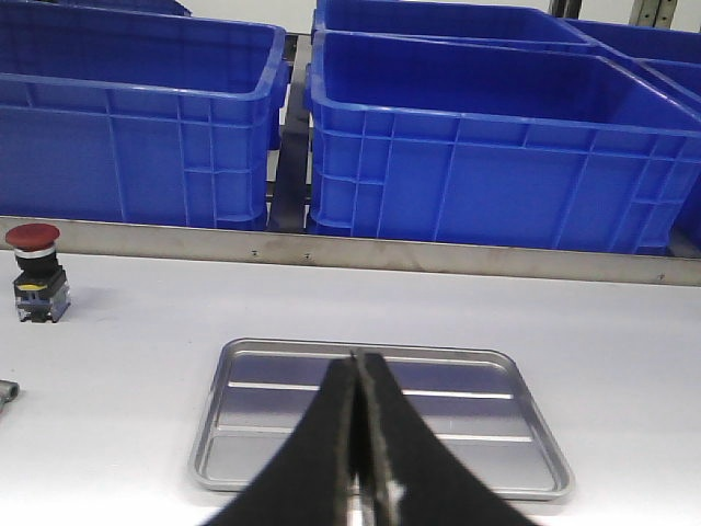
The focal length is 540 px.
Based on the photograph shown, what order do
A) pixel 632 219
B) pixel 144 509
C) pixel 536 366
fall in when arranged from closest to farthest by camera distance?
pixel 144 509
pixel 536 366
pixel 632 219

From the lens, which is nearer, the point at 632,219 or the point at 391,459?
the point at 391,459

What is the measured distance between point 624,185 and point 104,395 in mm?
523

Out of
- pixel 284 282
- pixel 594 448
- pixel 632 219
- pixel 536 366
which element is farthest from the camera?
pixel 632 219

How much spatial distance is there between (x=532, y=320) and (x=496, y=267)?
3.70 inches

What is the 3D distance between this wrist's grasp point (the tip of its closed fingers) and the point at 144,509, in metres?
0.248

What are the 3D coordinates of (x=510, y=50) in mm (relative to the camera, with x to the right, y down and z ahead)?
(239, -291, 792)

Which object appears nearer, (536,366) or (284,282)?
(536,366)

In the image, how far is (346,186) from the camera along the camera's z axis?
1.846 ft

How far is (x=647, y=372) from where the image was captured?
468mm

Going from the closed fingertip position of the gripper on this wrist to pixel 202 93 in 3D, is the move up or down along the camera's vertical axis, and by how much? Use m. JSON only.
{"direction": "up", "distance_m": 0.176}

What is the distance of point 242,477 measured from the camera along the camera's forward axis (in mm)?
328

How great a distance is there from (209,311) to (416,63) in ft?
1.651

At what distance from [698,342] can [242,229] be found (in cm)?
46.7

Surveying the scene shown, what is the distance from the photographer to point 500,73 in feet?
2.652

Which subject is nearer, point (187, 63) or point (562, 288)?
point (562, 288)

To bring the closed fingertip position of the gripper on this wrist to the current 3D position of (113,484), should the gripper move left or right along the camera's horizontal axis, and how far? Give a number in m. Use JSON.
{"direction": "left", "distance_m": 0.139}

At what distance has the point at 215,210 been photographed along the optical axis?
57.0cm

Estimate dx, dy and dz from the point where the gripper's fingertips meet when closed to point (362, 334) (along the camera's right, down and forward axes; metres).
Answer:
(0.010, 0.043, 0.364)

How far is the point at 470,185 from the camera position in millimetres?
564

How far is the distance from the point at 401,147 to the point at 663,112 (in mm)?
337

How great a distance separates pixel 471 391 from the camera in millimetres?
418

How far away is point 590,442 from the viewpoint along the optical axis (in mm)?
386

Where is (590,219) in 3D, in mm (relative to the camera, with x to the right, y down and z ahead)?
(265, -33, 590)

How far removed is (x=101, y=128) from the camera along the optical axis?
516mm

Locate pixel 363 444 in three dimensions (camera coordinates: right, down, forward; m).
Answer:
(0.003, 0.033, 0.093)

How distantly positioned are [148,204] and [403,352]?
0.309 meters
